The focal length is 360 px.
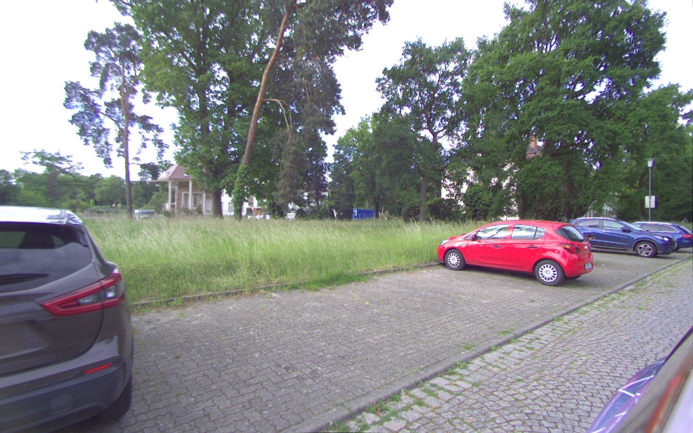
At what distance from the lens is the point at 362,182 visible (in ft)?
204

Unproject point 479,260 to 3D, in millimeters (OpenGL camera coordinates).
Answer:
(3745, -1266, -9768)

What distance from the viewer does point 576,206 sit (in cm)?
4994

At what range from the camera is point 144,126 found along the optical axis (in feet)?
129

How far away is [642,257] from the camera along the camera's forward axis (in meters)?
14.1

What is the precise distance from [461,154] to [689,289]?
85.1ft

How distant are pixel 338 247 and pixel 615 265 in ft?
29.8

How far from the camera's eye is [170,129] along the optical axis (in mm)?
28678

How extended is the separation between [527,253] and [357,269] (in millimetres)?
4188

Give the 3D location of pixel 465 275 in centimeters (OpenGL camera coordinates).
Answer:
(314, -155, -913)

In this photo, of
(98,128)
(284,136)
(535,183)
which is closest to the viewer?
(284,136)

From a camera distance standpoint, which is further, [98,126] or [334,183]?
[334,183]

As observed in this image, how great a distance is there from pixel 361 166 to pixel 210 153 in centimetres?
2835

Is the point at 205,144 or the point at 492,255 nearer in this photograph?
the point at 492,255

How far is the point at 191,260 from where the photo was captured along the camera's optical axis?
735 centimetres

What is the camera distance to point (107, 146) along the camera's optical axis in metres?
40.2

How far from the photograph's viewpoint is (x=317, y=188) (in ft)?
182

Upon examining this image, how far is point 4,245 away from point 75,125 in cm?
4538

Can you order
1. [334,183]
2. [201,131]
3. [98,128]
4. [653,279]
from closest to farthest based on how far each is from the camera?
[653,279] < [201,131] < [98,128] < [334,183]

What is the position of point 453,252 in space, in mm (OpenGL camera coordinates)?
(3195, -1093, -10278)

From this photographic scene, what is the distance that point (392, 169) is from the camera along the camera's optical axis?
33.6 m

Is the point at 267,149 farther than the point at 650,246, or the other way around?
the point at 267,149

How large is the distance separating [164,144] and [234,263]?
37702 mm
